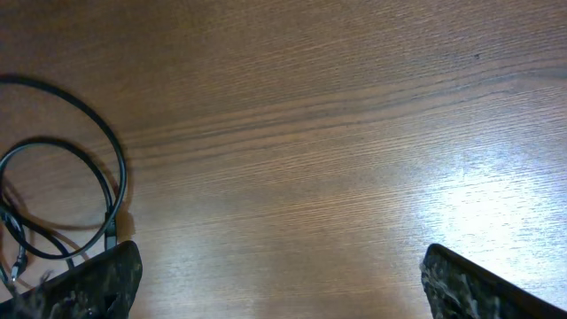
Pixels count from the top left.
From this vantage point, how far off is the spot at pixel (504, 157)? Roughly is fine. About 24 centimetres.
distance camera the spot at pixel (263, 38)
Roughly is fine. Somewhere near 23 centimetres.
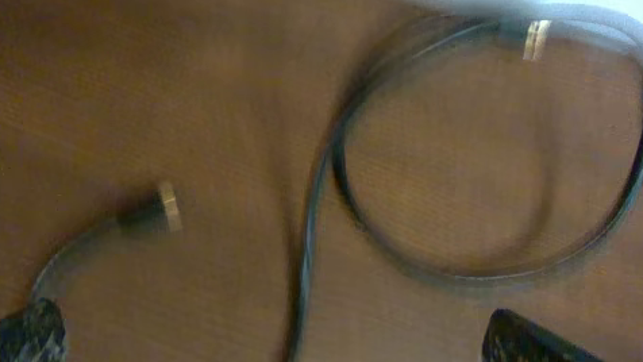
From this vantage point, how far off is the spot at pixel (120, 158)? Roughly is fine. About 21 centimetres.
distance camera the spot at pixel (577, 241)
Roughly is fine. Somewhere near 24 centimetres.
